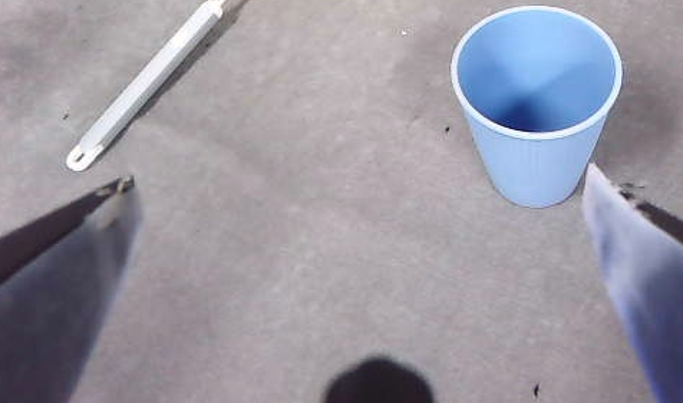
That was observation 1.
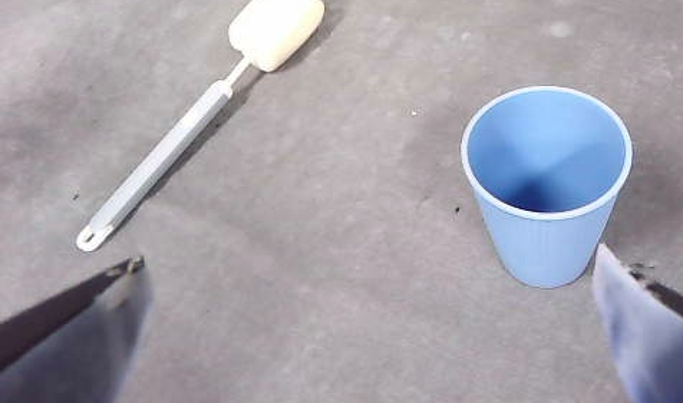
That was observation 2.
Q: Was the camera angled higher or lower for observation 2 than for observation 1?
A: higher
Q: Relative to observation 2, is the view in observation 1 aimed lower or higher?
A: lower
